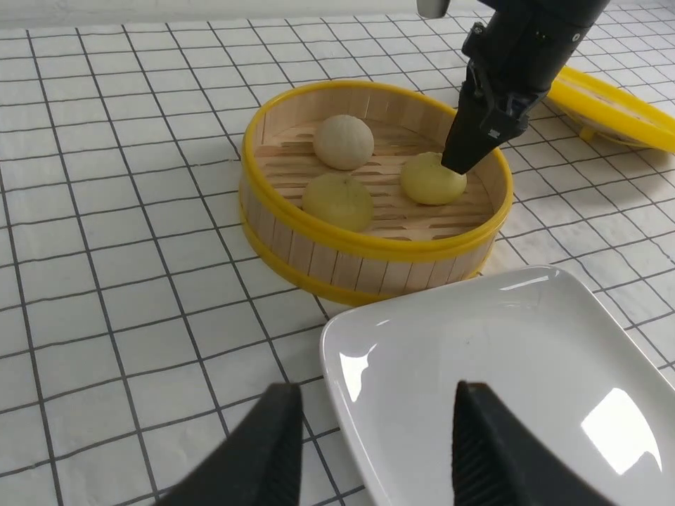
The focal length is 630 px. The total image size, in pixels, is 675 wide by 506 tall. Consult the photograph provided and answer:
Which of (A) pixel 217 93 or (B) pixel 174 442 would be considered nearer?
(B) pixel 174 442

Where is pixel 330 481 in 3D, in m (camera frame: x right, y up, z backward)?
(-0.004, -0.134, -0.371)

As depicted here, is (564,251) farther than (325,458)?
Yes

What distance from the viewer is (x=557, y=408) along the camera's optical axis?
42.9 centimetres

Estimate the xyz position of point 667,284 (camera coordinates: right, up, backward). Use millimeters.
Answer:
(291, -28, -555)

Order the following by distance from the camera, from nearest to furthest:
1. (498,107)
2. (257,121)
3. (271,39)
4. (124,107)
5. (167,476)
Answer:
(167,476) → (498,107) → (257,121) → (124,107) → (271,39)

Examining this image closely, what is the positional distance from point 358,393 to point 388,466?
49mm

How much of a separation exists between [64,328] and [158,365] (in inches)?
2.63

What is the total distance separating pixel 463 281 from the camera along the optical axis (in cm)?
47.1

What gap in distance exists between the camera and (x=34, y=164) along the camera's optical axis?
20.69 inches

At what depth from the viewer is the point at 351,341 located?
422 millimetres

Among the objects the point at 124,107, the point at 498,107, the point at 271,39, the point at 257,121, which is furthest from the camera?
the point at 271,39

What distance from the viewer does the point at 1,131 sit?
1.796 ft

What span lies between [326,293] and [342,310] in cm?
1.7

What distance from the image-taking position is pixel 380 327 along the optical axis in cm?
43.7

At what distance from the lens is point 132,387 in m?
0.39

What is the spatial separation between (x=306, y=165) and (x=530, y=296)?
8.41 inches

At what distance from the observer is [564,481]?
8.1cm

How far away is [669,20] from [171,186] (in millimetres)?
921

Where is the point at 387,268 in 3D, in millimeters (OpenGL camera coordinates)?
(34, -11, -435)

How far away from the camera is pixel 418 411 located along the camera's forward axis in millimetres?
408

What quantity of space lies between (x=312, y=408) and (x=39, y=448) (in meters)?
0.16

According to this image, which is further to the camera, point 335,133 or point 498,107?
point 335,133
